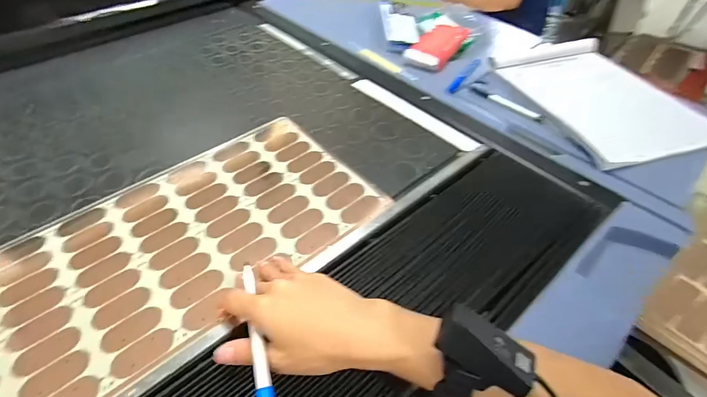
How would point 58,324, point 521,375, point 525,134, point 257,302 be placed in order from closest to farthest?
point 521,375 < point 257,302 < point 58,324 < point 525,134

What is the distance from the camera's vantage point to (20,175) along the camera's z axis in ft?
1.742

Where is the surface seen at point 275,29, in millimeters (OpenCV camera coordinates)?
(-178, -388, 864)

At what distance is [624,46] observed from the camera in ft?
6.307

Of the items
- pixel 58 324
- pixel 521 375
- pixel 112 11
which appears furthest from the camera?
pixel 112 11

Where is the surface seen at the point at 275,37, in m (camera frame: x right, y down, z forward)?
(-0.173, -0.357, 0.833)

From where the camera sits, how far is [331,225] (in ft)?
1.529

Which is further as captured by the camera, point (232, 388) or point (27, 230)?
point (27, 230)

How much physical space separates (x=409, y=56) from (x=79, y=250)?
60.7 centimetres

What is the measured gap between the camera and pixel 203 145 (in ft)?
1.961

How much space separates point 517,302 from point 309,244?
0.775ft

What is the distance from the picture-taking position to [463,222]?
1.509ft

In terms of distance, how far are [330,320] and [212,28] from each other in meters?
0.801

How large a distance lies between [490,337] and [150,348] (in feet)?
1.018

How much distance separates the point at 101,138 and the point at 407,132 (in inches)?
18.99

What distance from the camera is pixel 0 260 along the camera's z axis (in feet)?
1.427

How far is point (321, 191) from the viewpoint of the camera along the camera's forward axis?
0.504 m

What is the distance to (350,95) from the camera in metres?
0.660

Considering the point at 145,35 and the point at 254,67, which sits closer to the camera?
the point at 254,67

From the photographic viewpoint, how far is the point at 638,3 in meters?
2.107

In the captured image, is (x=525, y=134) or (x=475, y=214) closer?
(x=475, y=214)

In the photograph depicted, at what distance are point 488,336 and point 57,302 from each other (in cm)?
42.6

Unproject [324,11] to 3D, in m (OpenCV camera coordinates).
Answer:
(-0.069, -0.456, 0.919)
